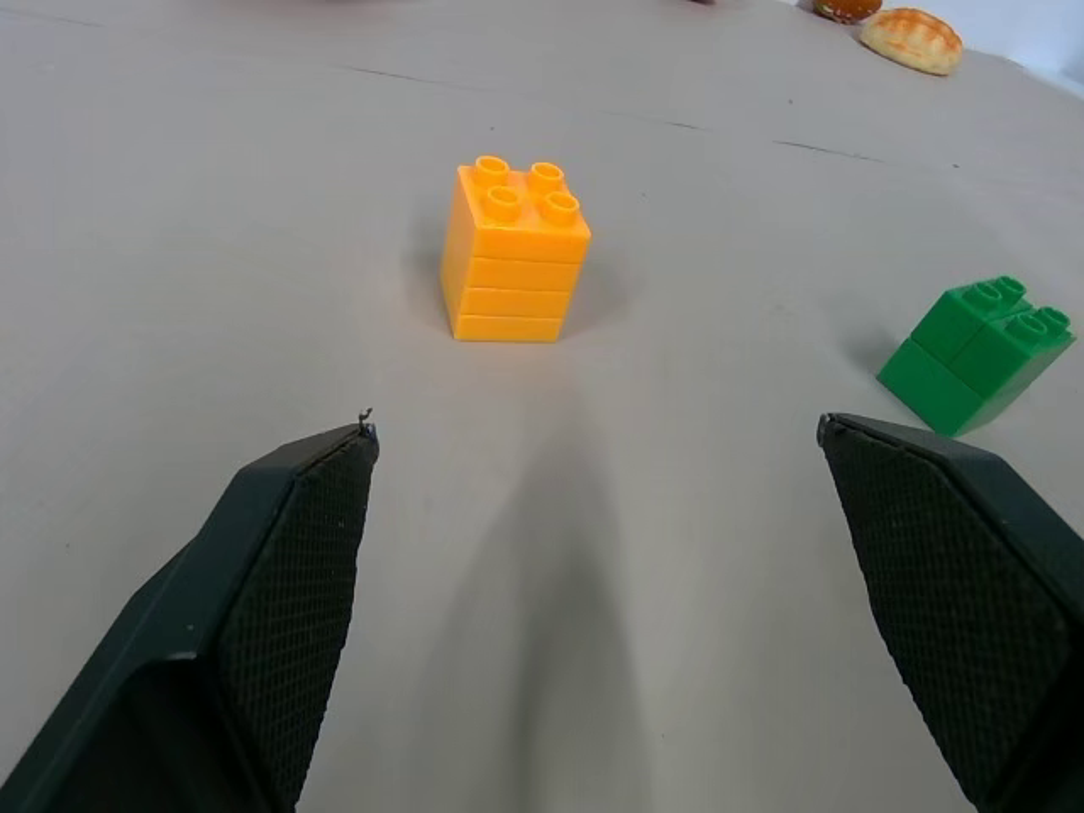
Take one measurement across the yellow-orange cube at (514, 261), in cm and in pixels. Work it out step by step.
True span ≈ 4.7 cm
Endpoints: (505, 340), (526, 172)
Span in the image = √((526 − 505)² + (340 − 172)²) = 169 px
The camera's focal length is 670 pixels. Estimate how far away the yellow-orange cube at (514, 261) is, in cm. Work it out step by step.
Distance = focal length × true span / span in the image = 670 × 4.7 / 169 = 18.6 cm
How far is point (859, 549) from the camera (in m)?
0.09
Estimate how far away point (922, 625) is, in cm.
7.4
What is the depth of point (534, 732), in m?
0.12
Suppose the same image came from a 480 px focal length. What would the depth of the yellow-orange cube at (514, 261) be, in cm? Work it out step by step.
Distance = focal length × true span / span in the image = 480 × 4.7 / 169 = 13.3 cm
